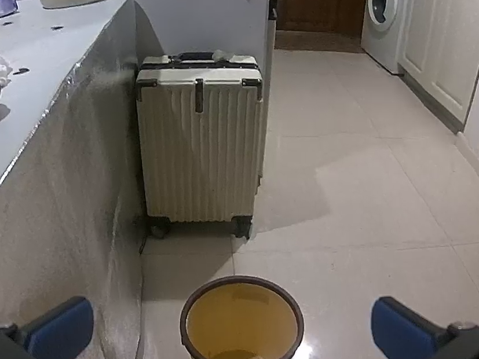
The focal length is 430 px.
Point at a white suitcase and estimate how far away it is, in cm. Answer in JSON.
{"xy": [198, 104], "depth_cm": 113.9}
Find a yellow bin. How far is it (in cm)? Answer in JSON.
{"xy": [241, 323], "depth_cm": 100.6}
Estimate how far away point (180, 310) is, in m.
1.176
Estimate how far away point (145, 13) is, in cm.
119.1
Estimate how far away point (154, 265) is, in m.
1.308
